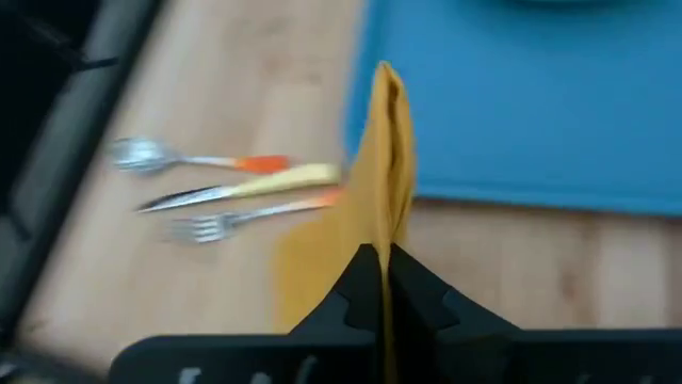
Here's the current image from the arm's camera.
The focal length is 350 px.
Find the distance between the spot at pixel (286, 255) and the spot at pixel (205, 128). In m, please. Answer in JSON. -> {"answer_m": 0.171}
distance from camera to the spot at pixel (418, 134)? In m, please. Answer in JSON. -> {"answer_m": 0.294}
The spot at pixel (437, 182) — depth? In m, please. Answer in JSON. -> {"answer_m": 0.272}
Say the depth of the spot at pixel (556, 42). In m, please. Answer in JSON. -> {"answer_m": 0.288}
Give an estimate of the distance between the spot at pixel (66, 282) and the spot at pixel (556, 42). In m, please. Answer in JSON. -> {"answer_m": 0.514}
